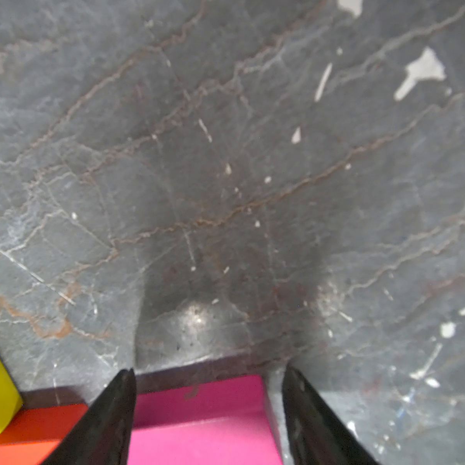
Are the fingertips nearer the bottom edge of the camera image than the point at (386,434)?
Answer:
No.
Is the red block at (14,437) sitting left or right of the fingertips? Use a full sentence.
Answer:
For alignment with the red block at (14,437), the direction of travel is left.
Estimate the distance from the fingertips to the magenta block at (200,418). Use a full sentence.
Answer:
From the fingertips, the distance to the magenta block at (200,418) comes to 1.2 centimetres.
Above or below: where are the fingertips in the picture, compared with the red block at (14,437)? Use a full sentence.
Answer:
The fingertips appear above the red block at (14,437) in the picture.
